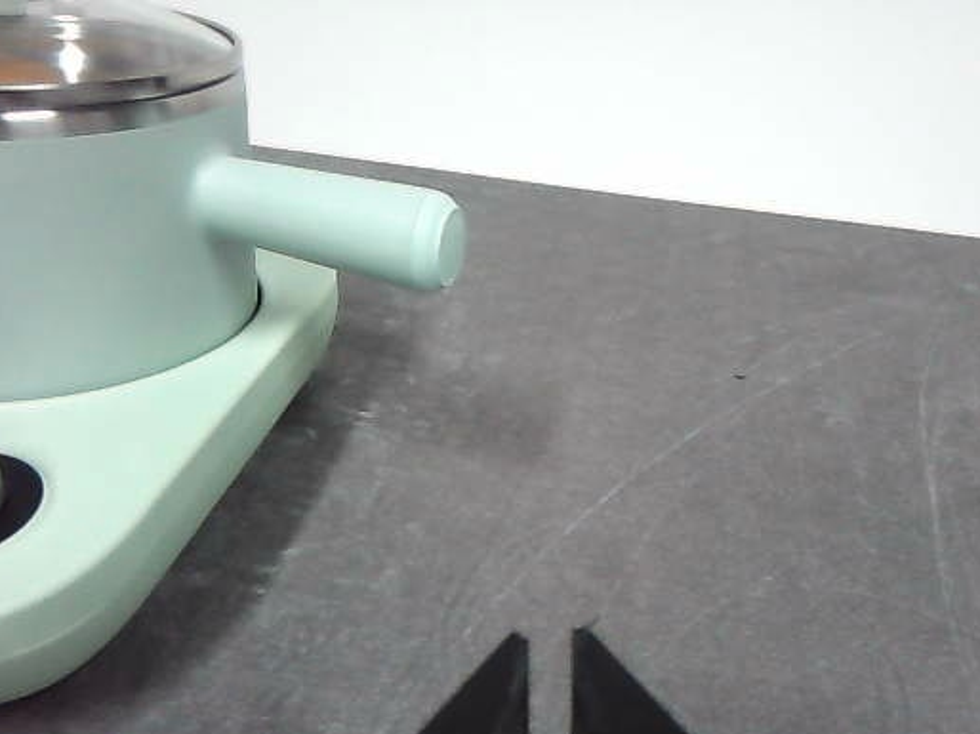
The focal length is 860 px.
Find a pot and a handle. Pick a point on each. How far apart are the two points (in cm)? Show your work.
Pot: pixel (102, 210), depth ≈ 25.2 cm
Handle: pixel (399, 233), depth ≈ 26.1 cm
Difference in the image plane ≈ 8.5 cm
Depth difference = 26.1 - 25.2 = 0.9 cm
Total distance = √(difference in the image plane² + depth difference²) = √(8.5² + 0.9²) = 8.5 cm
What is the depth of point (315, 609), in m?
0.285
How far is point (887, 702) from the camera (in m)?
0.276
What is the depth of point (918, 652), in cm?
29.6
